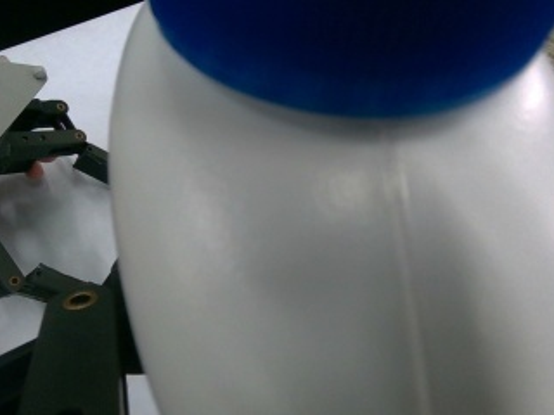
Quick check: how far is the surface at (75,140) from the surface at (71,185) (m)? Roughly 0.051 meters in a straight line.
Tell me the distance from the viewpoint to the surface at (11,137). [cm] I'd say 20.7 centimeters.
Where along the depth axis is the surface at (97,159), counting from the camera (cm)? Approximately 24.3 centimeters.
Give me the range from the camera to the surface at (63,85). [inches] The camera is 13.0 inches from the surface at (63,85).
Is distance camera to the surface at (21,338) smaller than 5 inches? no
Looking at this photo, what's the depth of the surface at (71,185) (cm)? Somewhere near 27.1 centimeters.
